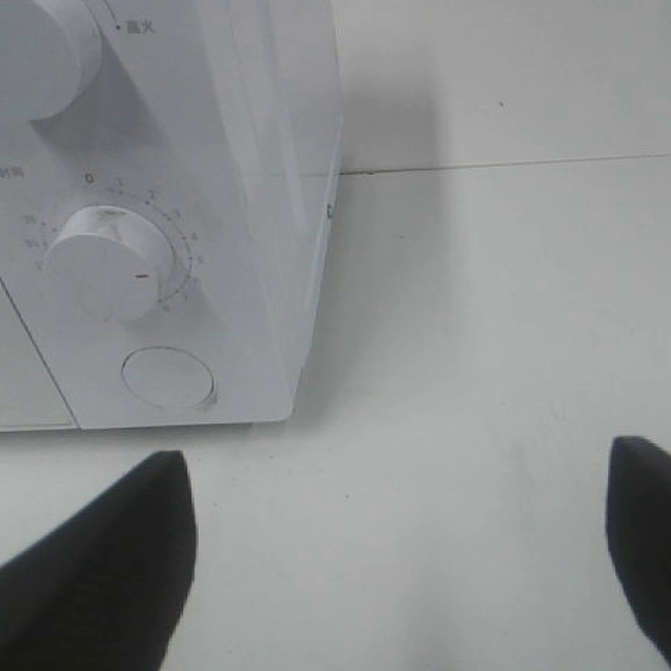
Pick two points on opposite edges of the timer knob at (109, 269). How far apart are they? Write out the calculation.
True span ~ 3.8 cm
Endpoints: (88, 310), (139, 214)
Apparent span = sqrt((139 - 88)**2 + (310 - 214)**2) = 109 px
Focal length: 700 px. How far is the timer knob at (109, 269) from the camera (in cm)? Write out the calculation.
Depth = focal length * true span / apparent span = 700 * 3.8 / 109 = 24.4 cm
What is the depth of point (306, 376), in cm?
34.4
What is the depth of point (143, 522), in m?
0.11
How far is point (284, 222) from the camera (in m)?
0.29
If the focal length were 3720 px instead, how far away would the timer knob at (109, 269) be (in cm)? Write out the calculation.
Depth = focal length * true span / apparent span = 3720 * 3.8 / 109 = 129.7 cm
